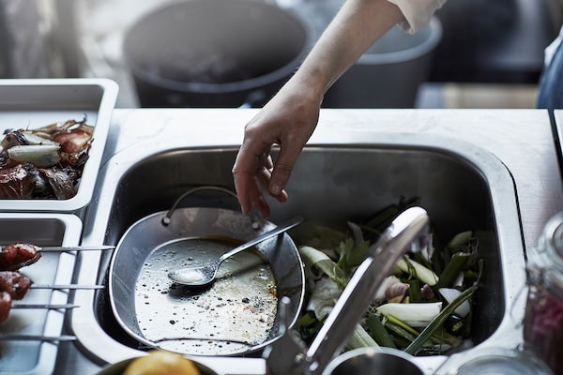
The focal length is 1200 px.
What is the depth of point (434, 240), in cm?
181.0
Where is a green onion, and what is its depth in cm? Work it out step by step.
Position in the image: (439, 321)
Endpoints: (407, 352), (475, 285)
Span in pixels = sqrt((475 - 407)**2 + (352 - 285)**2) = 95 px
Real span ~ 12.8 cm
Depth = focal length * real span / span in pixels = 1200 * 12.8 / 95 = 161.7 cm
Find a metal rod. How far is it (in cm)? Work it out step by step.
Position in the image: (76, 248)
Endpoints: (39, 249), (114, 247)
Span in pixels = sqrt((114 - 39)**2 + (249 - 247)**2) = 75 px
Real span ~ 9.9 cm
Depth = focal length * real span / span in pixels = 1200 * 9.9 / 75 = 158.4 cm
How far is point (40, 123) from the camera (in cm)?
185.8
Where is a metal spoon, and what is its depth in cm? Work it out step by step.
Position in the image: (213, 267)
Endpoints: (177, 282), (302, 217)
Span in pixels = sqrt((302 - 177)**2 + (282 - 217)**2) = 141 px
Real span ~ 19.8 cm
Depth = focal length * real span / span in pixels = 1200 * 19.8 / 141 = 168.5 cm
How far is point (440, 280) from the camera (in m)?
1.718
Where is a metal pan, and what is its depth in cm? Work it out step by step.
Position in the image: (214, 305)
Endpoints: (109, 278), (302, 288)
Span in pixels = sqrt((302 - 109)**2 + (288 - 278)**2) = 193 px
Real span ~ 27.1 cm
Depth = focal length * real span / span in pixels = 1200 * 27.1 / 193 = 168.5 cm
